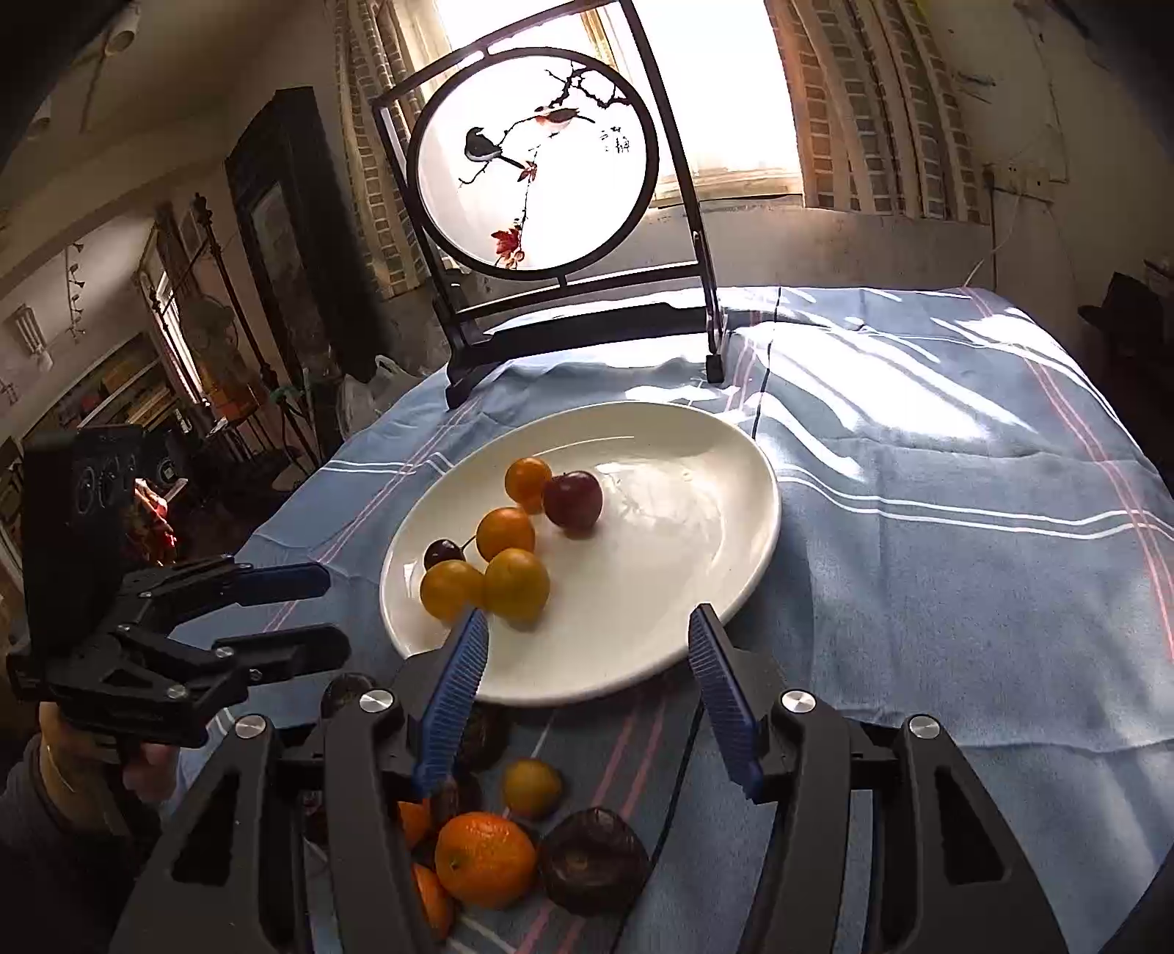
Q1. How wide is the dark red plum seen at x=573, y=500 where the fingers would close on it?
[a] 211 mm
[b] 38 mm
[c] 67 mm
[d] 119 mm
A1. [b]

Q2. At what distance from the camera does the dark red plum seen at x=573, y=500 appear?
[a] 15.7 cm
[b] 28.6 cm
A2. [b]

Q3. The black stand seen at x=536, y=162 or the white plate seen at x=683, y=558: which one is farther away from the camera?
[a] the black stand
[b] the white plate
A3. [a]

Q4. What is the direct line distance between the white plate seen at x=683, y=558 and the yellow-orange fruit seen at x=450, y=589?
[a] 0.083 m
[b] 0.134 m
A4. [b]

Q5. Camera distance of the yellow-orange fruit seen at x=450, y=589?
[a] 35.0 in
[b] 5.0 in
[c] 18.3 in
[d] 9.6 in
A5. [d]

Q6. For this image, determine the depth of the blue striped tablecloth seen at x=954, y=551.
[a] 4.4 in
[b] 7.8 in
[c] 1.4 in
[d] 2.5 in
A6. [b]

